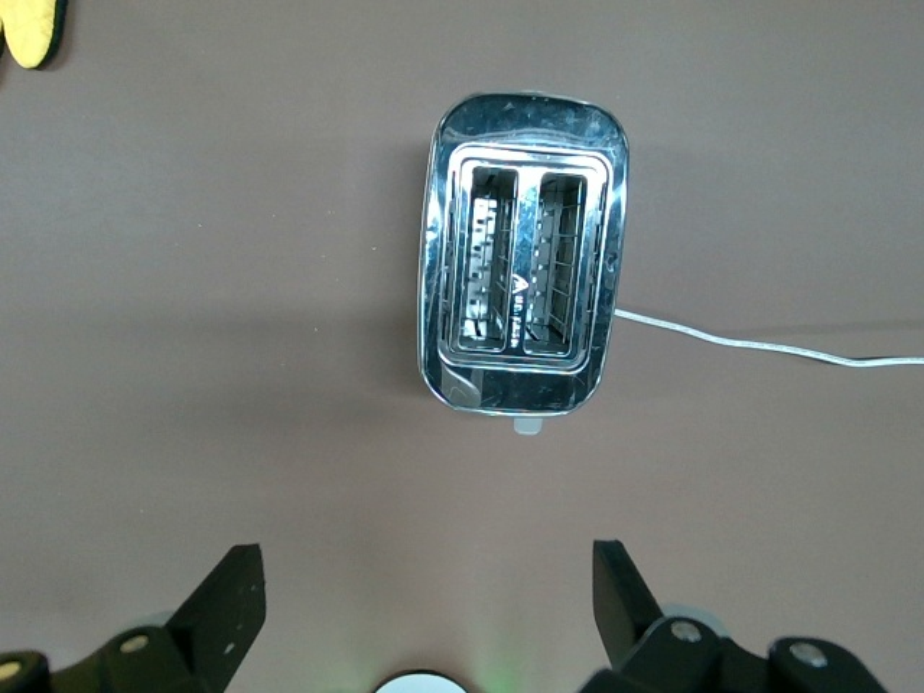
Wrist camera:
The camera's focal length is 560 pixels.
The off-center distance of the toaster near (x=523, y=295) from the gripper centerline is 58 millimetres right.
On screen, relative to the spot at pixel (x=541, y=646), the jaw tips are higher.
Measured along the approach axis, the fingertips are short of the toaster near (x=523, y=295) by 280 millimetres.
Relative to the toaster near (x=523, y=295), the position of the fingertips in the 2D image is lower.
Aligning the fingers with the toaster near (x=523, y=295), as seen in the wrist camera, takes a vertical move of 69 millimetres up.
